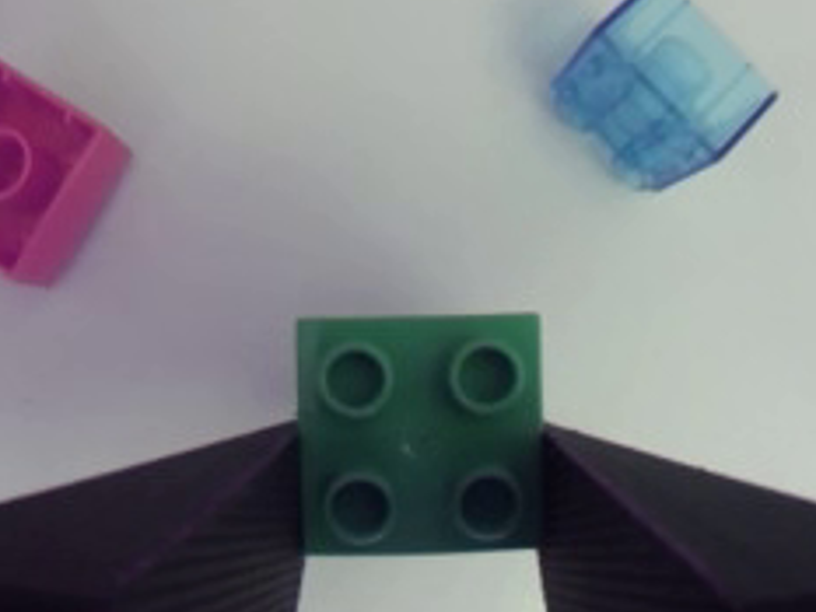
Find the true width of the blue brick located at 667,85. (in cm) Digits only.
3.0
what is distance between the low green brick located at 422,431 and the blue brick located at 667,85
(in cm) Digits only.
7.2
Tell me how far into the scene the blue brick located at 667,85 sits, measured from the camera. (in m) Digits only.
0.130
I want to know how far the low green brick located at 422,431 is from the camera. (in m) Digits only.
0.099
